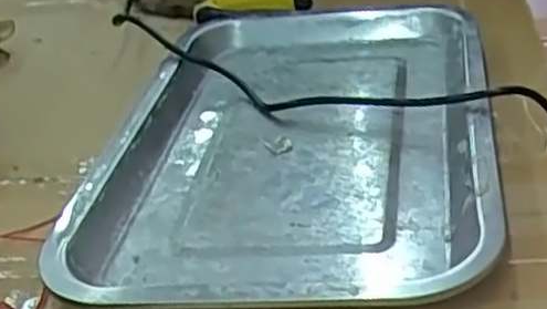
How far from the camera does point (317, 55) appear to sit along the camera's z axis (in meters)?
0.56

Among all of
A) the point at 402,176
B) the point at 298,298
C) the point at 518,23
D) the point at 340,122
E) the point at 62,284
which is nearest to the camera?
the point at 298,298

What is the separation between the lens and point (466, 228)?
347 mm

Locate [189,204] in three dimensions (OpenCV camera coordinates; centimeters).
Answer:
(-4.4, 2.6, 41.5)

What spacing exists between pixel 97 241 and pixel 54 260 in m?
0.03

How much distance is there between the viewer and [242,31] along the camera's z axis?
0.58 m

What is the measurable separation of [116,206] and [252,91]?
0.14 m

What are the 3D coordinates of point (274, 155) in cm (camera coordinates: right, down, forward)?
(0.1, 0.1, 44.3)

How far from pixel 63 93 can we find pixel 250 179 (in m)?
0.20

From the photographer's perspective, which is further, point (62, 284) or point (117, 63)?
point (117, 63)

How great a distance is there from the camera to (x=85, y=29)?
0.67 m

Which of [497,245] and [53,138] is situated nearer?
[497,245]

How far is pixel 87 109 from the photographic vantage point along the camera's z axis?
0.53 metres

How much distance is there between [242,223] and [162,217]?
0.151ft

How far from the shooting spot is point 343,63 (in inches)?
21.09

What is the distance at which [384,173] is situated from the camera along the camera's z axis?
16.08 inches

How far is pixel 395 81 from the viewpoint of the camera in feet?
1.64

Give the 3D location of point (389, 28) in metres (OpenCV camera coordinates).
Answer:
(0.085, -0.092, 0.564)

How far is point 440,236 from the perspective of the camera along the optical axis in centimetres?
36.0

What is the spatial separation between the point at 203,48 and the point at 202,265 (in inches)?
9.23

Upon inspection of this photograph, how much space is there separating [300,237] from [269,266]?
0.076 ft

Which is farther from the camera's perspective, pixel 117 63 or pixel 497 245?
pixel 117 63

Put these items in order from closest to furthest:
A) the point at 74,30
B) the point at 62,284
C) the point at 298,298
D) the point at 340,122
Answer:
the point at 298,298 → the point at 62,284 → the point at 340,122 → the point at 74,30
